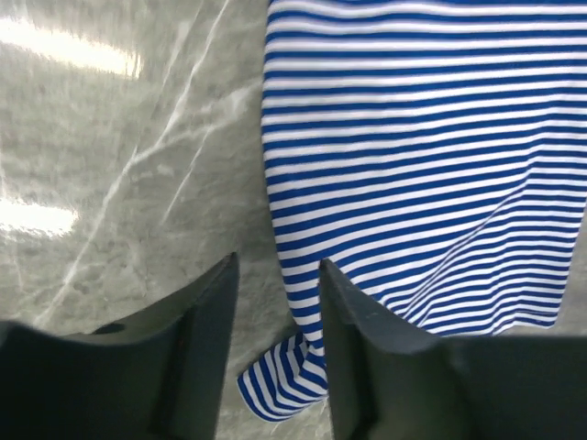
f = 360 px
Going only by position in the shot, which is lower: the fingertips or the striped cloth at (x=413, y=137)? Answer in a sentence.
The fingertips are lower in the shot.
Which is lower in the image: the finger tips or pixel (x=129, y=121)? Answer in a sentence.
In the image, the finger tips appear lower than pixel (x=129, y=121).
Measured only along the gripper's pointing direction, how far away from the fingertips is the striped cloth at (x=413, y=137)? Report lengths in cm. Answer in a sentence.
That'd be 11.7 centimetres.
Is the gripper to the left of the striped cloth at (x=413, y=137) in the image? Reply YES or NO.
YES
